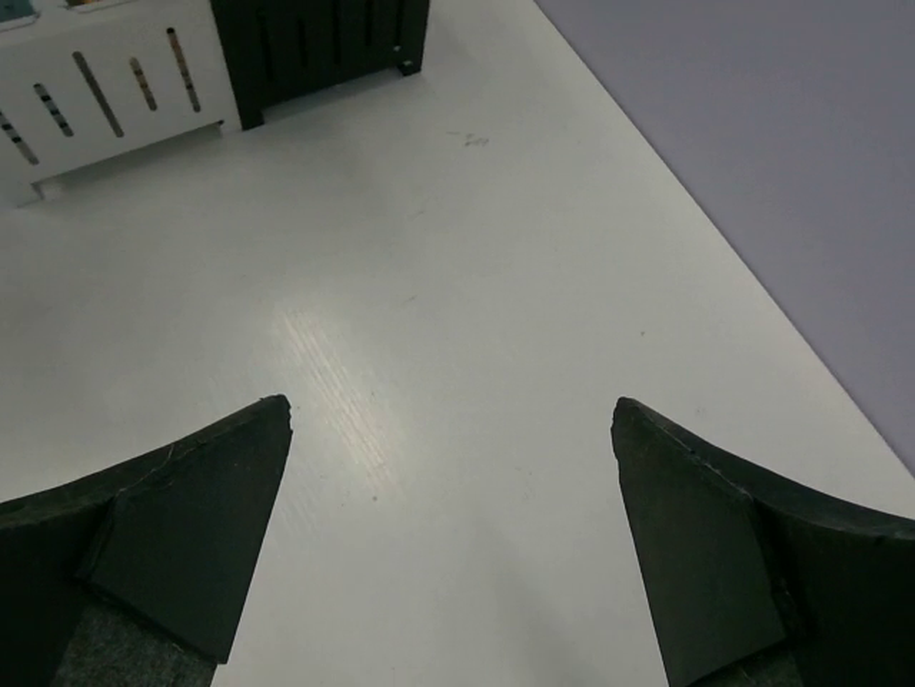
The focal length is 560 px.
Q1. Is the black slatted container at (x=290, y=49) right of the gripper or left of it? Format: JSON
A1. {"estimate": "left"}

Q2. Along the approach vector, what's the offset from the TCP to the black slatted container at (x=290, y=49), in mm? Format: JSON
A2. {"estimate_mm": 395}

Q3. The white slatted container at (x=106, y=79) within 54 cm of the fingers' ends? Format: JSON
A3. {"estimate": true}

